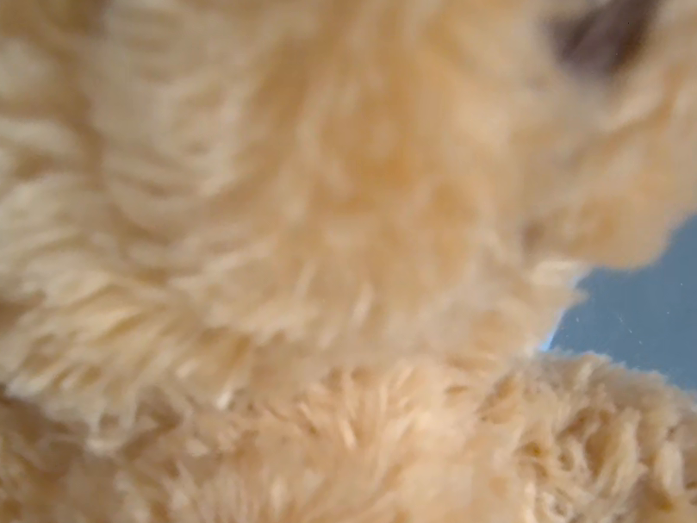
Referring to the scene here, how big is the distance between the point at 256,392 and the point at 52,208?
28 mm

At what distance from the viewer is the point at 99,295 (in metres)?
0.059

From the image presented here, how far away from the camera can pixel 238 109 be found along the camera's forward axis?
5.4 cm

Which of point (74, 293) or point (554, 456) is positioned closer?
point (74, 293)

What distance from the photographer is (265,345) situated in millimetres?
62

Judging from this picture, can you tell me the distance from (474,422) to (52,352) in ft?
0.192

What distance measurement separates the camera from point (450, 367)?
0.263 ft

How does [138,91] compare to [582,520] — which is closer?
[138,91]

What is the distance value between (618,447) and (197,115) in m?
0.080

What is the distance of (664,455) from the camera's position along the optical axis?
0.303 feet

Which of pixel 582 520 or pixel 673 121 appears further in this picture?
pixel 582 520

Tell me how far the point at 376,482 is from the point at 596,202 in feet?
0.125

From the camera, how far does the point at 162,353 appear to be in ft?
0.201

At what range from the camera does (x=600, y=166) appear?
0.065 m

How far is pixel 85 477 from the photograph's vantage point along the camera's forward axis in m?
0.069

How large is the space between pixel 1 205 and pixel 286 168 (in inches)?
1.11

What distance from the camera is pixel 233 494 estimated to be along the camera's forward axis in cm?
6.2

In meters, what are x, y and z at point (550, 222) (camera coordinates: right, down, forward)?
(0.022, -0.003, 0.068)

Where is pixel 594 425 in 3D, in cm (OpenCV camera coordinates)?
(4.1, 2.6, 9.5)

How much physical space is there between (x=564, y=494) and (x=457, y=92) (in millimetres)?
67

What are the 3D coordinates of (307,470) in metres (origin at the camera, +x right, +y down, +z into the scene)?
(-0.005, 0.023, 0.064)
